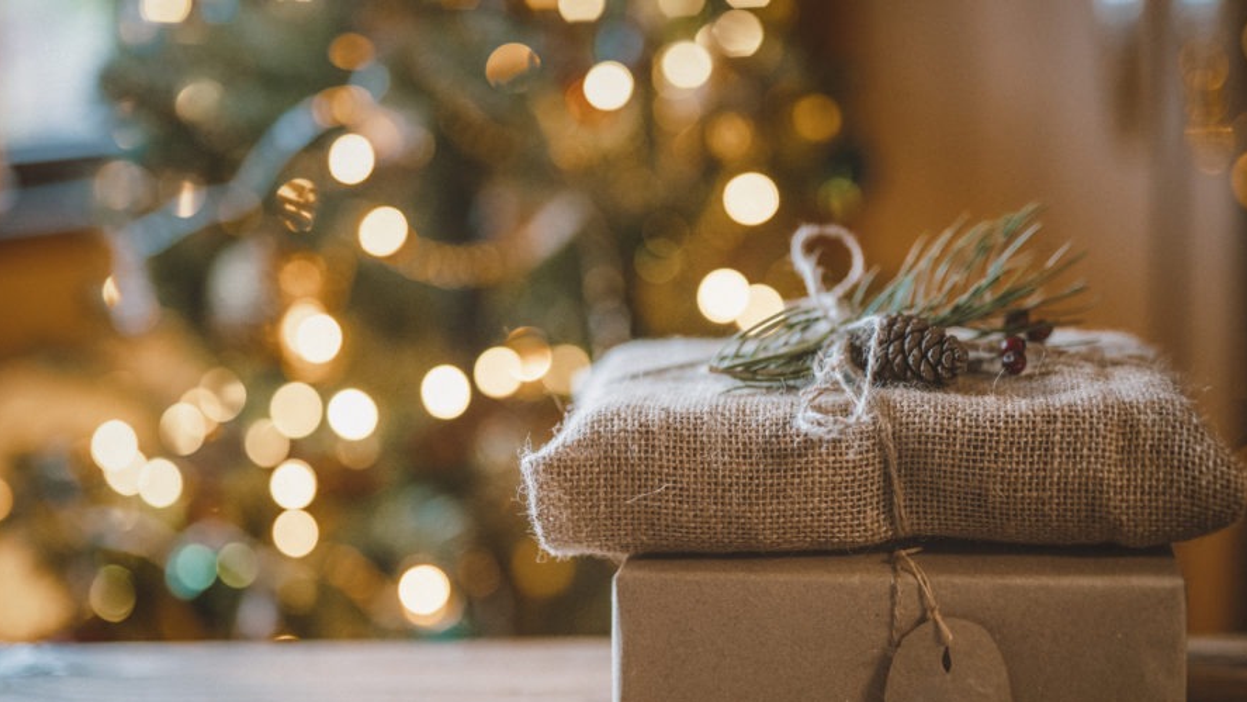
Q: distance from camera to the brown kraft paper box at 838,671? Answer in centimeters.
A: 62 cm
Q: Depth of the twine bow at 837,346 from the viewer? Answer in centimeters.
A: 64 cm
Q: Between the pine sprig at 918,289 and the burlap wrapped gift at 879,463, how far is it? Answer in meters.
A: 0.13 m
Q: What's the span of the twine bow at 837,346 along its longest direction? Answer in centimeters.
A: 7 cm
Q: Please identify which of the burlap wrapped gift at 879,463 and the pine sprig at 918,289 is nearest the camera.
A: the burlap wrapped gift
